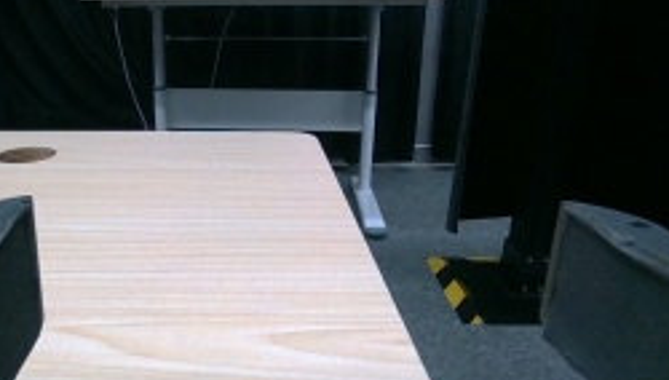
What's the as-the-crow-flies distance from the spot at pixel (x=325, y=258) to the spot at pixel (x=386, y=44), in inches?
About 85.4 in, straight-line.

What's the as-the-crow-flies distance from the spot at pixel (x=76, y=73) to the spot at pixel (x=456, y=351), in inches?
About 68.5 in, straight-line.

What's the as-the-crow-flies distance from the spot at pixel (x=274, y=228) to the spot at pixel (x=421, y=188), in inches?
About 79.5 in, straight-line.

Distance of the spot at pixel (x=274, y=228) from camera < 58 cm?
Yes.

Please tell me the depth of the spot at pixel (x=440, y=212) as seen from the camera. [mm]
It's roughly 2092 mm from the lens.

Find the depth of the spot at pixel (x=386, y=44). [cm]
238.0 cm or so.

